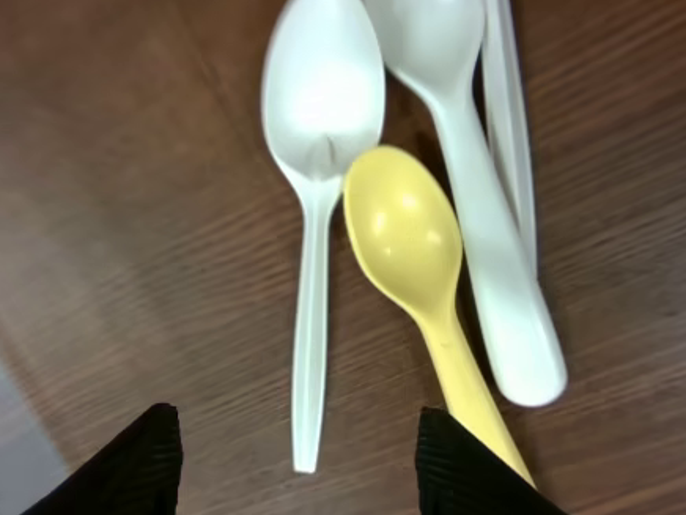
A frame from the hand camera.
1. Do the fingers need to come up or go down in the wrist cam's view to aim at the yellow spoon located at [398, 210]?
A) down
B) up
B)
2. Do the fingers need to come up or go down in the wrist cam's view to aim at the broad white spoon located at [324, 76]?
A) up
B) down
A)
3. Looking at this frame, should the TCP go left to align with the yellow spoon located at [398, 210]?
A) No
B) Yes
A)
